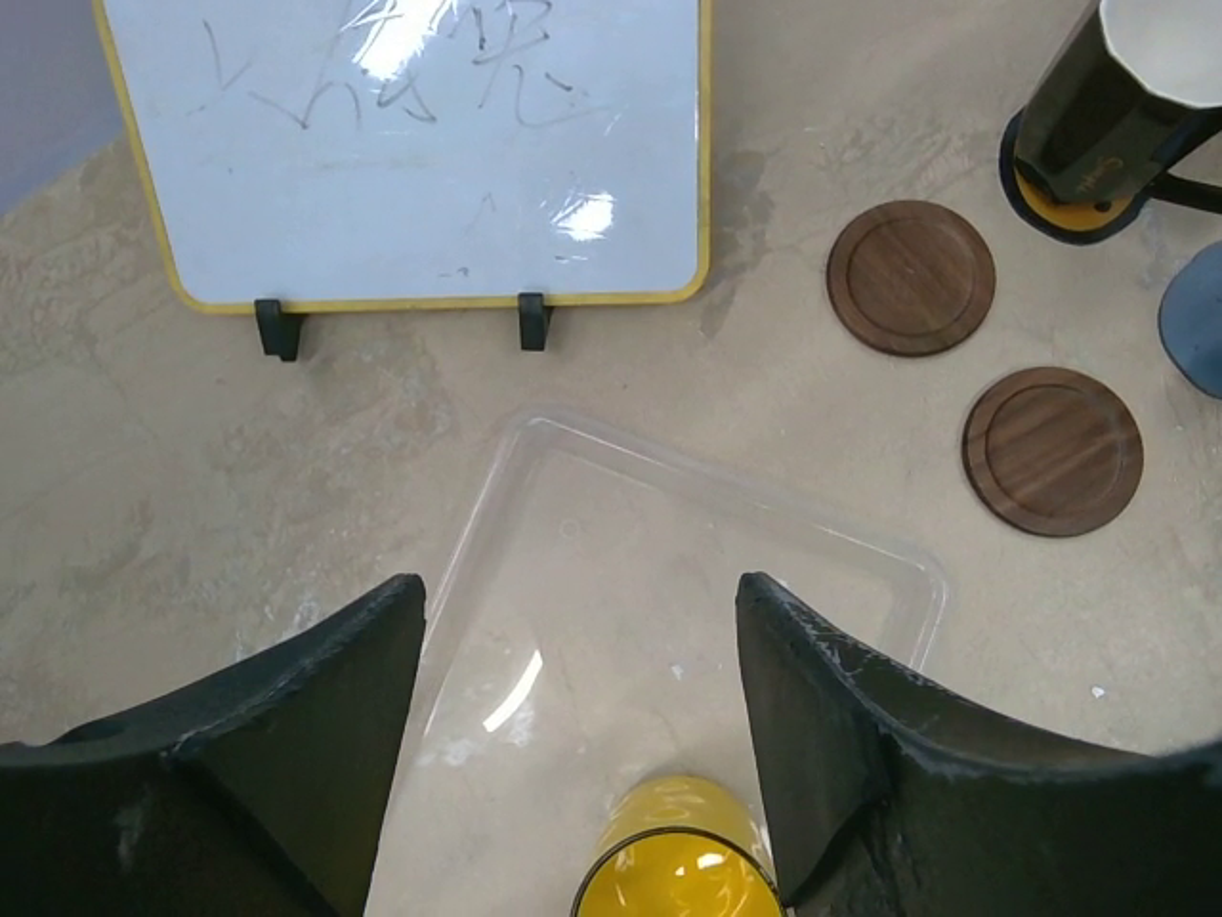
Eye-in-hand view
viewer distance to the dark brown coaster seen at (1054, 457):
38.4 centimeters
the blue-grey coaster seen at (1190, 316) or the yellow mug in front:
the yellow mug
the dark brown coaster seen at (1054, 457) physical width:
9.1 centimeters
